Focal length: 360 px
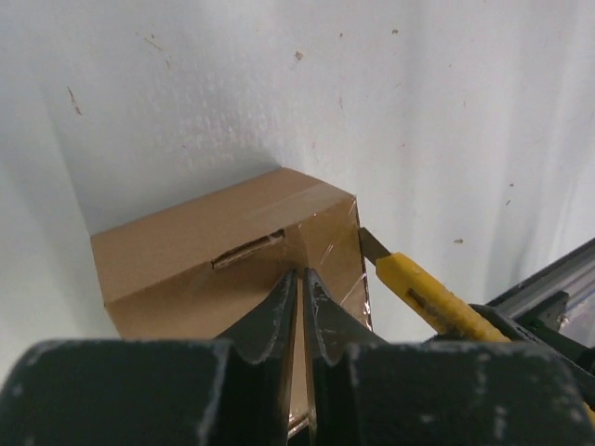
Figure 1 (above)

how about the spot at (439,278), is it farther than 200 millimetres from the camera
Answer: Yes.
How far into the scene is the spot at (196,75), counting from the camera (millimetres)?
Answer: About 162 millimetres.
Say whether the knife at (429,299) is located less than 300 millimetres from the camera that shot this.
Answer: Yes.
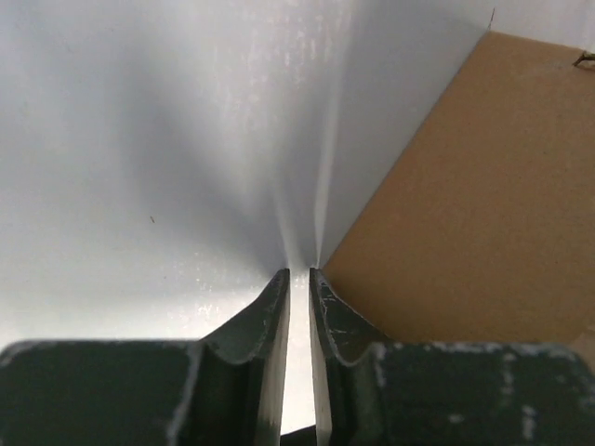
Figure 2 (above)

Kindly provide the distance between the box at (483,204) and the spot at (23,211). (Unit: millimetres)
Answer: About 128 millimetres.
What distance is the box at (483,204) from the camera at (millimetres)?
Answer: About 98 millimetres.
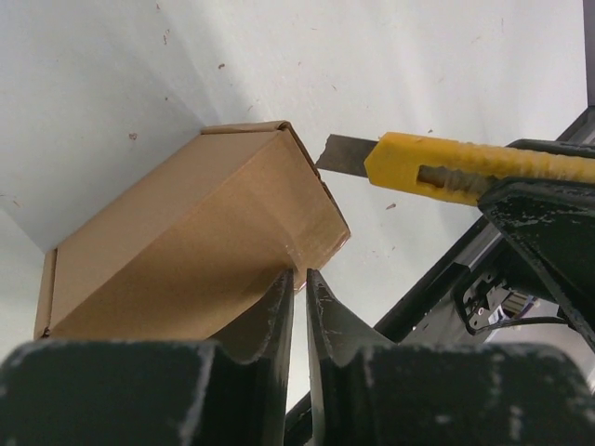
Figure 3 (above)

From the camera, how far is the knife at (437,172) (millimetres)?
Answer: About 115 millimetres.
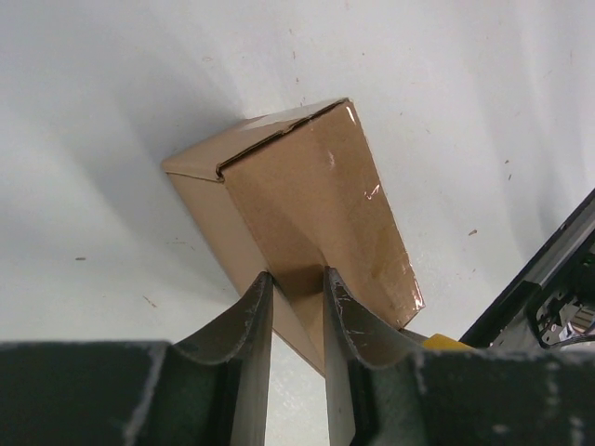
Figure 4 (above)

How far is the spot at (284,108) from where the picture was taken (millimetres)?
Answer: About 233 millimetres.
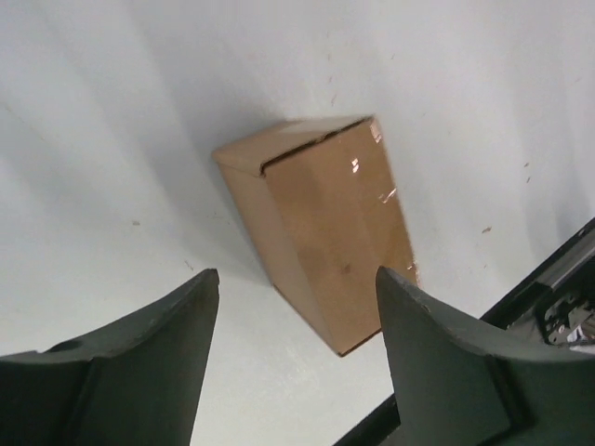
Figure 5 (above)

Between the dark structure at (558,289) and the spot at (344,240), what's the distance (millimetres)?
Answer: About 400 millimetres.
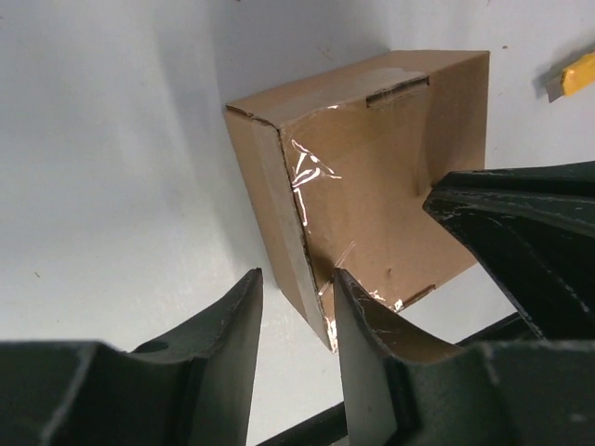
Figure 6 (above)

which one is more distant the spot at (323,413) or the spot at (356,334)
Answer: The spot at (323,413).
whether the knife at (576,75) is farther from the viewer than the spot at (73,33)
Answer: Yes.
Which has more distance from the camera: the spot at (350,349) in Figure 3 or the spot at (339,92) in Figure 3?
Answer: The spot at (339,92) in Figure 3.
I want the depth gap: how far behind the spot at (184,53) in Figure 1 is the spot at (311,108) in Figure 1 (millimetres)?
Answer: About 42 millimetres.
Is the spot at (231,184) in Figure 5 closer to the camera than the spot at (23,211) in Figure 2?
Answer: No.
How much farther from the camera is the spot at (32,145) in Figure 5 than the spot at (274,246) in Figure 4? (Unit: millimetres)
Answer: 62 millimetres.
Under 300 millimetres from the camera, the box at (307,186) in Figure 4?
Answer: Yes.
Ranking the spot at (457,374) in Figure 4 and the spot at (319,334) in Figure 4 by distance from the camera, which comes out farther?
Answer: The spot at (319,334) in Figure 4.
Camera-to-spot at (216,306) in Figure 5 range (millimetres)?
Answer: About 146 millimetres.
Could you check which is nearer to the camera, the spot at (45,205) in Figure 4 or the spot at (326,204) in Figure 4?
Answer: The spot at (326,204) in Figure 4.
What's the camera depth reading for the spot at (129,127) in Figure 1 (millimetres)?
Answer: About 154 millimetres.
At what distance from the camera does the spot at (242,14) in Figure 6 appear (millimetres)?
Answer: About 155 millimetres.
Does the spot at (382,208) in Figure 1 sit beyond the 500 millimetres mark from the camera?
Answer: No.
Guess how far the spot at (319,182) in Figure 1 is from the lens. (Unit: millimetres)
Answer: About 171 millimetres.
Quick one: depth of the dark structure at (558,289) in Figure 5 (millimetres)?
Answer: About 439 millimetres.
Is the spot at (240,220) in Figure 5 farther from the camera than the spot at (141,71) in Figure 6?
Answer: Yes.
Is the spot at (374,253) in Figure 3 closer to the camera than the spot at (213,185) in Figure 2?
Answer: No.
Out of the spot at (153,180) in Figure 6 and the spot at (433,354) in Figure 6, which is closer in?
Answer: The spot at (433,354) in Figure 6.
